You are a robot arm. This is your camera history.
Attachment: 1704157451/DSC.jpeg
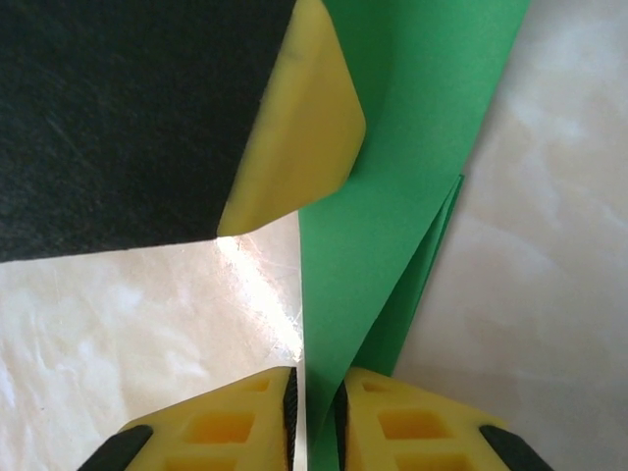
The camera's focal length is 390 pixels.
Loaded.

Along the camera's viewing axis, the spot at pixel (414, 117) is 86 mm out.
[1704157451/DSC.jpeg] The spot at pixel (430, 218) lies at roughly 85 mm from the camera.
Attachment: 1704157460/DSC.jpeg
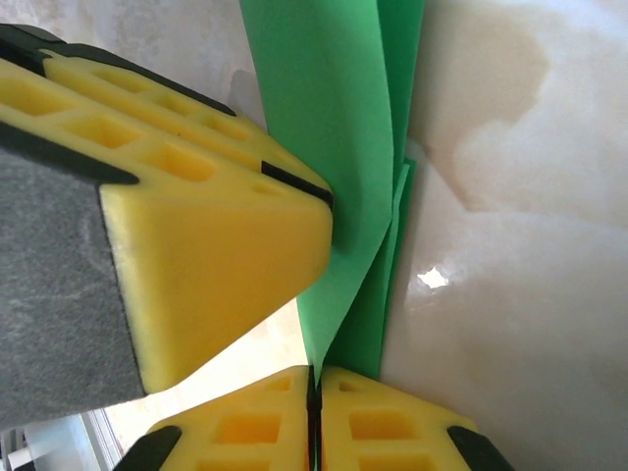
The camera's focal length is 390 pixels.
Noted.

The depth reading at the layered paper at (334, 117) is 76 mm.
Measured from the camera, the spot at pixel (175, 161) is 63 mm away.
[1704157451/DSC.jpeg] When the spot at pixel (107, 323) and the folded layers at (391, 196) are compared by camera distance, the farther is the spot at pixel (107, 323).
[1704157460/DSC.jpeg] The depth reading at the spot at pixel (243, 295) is 63 mm.
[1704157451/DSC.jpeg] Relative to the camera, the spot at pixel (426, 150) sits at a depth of 85 mm.
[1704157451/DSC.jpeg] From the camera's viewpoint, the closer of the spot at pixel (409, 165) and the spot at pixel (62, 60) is the spot at pixel (62, 60).
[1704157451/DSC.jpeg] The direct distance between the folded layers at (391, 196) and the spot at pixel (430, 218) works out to 10 mm.
